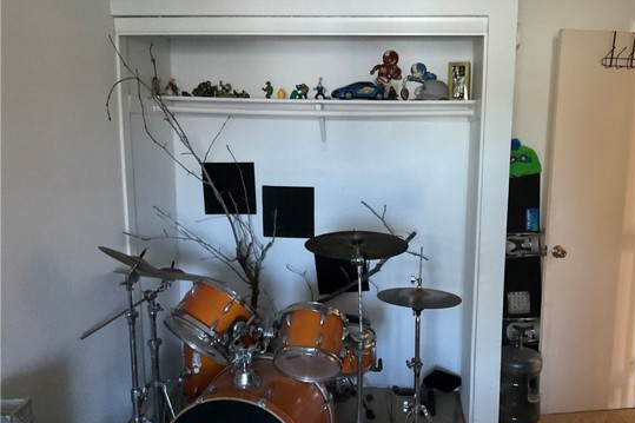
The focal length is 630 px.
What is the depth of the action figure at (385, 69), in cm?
337.3
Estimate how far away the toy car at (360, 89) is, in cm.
336.4
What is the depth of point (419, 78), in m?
3.303
